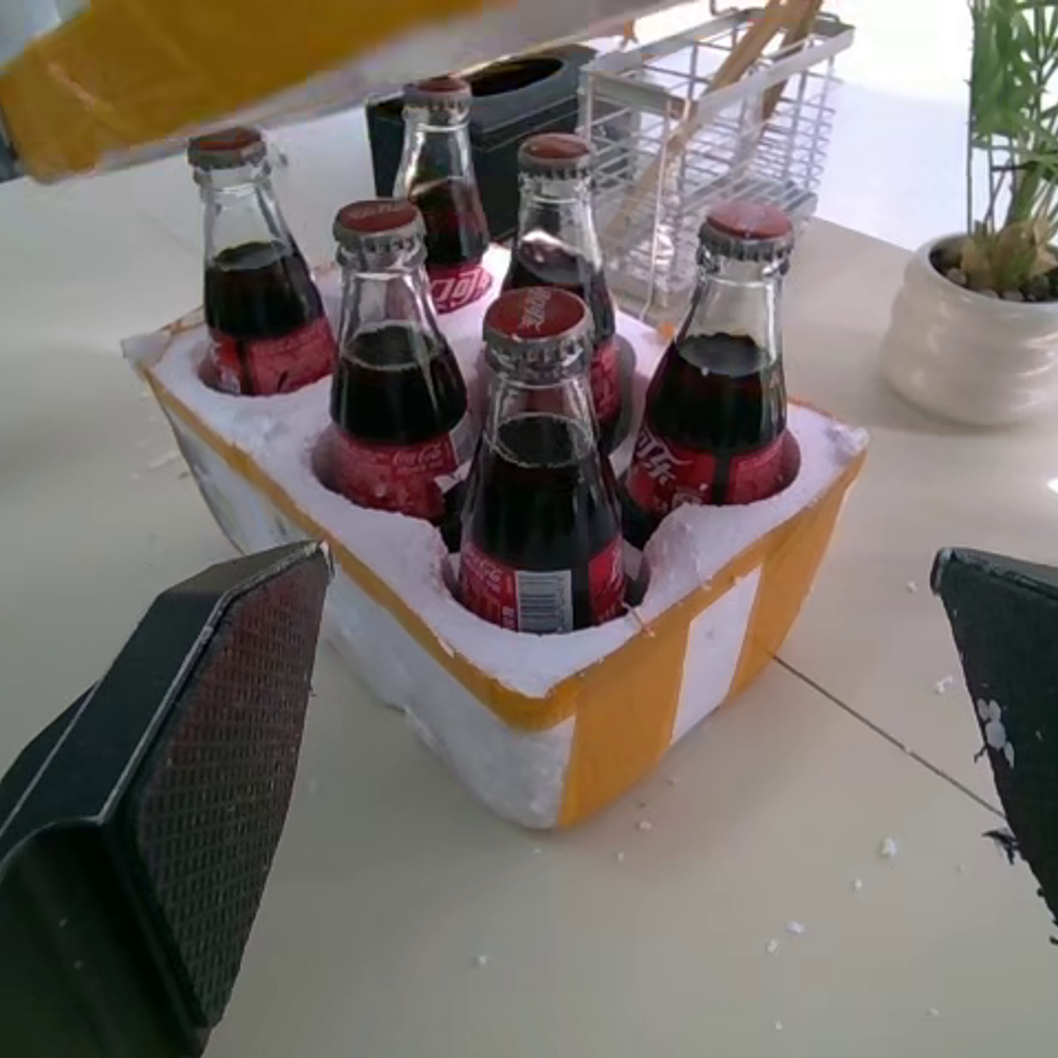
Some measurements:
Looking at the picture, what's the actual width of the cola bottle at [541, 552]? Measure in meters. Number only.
0.038

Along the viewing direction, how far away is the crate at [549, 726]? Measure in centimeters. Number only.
24.5

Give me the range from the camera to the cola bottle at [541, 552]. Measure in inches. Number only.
9.8

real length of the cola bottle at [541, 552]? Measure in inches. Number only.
3.9

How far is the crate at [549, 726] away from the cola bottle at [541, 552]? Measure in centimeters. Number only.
4.9

